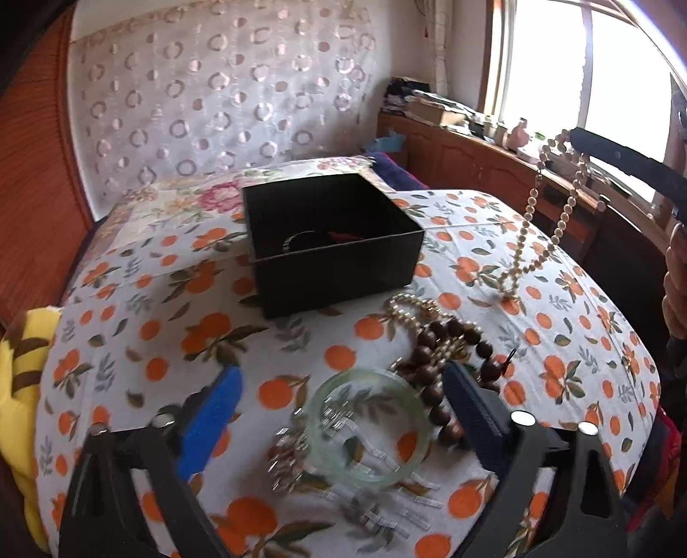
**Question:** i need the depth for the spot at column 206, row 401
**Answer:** 7.5 cm.

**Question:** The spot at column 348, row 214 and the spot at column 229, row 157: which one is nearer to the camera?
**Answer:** The spot at column 348, row 214.

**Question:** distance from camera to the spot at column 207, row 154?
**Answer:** 160.3 cm.

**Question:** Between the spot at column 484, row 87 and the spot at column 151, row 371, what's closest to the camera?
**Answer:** The spot at column 151, row 371.

